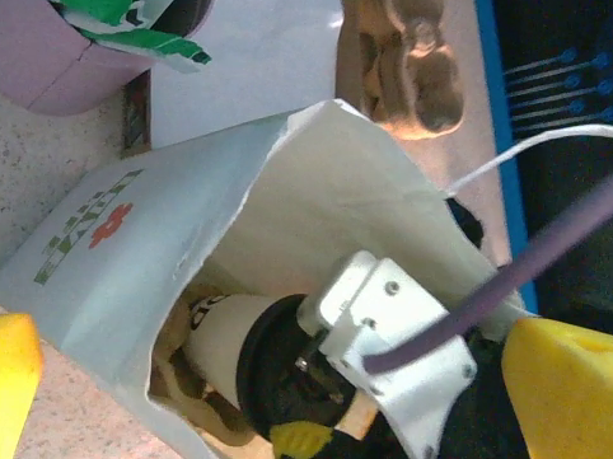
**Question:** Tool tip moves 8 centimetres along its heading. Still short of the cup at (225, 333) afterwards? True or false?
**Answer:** true

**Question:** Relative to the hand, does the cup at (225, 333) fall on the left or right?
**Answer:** left

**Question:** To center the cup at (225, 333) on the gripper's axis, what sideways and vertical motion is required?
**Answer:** left by 2.7 centimetres and down by 16.3 centimetres

